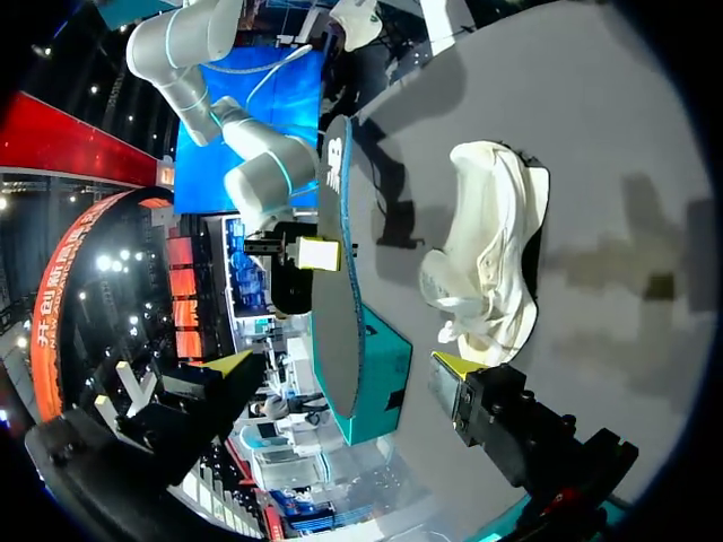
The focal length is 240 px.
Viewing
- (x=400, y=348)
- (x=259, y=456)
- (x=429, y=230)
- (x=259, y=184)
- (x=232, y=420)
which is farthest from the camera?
(x=259, y=456)

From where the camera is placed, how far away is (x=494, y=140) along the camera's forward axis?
0.850 feet

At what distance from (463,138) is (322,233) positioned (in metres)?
0.287

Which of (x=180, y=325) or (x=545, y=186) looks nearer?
(x=545, y=186)

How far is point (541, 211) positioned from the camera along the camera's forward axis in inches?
8.12

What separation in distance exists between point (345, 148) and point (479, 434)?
188mm

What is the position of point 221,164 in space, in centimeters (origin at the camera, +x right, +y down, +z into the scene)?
(-120.6, -97.2, 180.3)

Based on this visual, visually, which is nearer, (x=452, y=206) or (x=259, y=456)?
(x=452, y=206)

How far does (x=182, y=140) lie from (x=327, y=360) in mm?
2415

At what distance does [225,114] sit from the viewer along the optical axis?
1.520ft

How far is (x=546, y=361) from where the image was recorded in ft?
0.687

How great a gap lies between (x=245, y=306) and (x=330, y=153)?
19.046 ft

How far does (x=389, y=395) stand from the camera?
0.505m

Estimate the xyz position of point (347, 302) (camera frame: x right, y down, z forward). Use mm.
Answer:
(-4, 22, 167)

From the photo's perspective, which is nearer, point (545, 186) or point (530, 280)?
point (545, 186)

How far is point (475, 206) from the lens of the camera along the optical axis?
0.234 meters

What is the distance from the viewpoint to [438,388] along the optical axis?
0.093 m

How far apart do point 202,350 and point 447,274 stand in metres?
6.802

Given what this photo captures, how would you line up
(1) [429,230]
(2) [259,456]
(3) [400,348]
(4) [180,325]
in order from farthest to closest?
(4) [180,325] → (2) [259,456] → (3) [400,348] → (1) [429,230]

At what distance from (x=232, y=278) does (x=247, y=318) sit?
1.075 m

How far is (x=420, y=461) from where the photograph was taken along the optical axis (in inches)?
17.31

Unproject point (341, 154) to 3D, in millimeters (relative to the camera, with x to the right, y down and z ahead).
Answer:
(-9, -90, 171)

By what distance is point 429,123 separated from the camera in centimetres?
37.5
